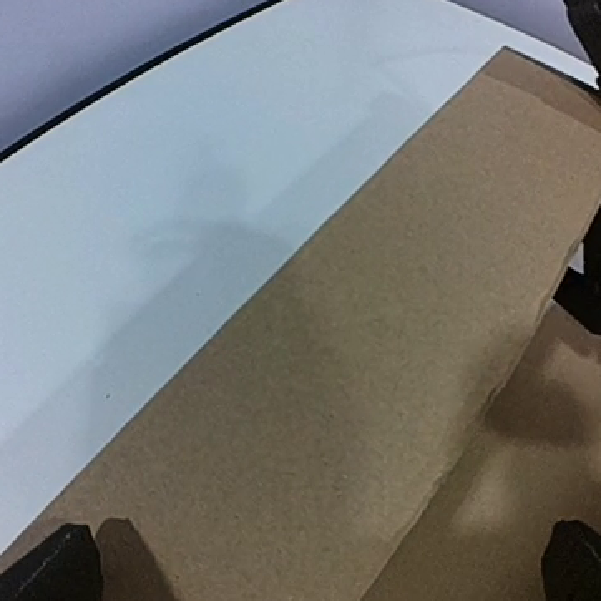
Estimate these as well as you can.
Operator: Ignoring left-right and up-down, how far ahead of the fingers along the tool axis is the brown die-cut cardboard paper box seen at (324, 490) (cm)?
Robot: 2.0 cm
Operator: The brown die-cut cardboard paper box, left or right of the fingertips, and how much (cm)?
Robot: right 0.2 cm
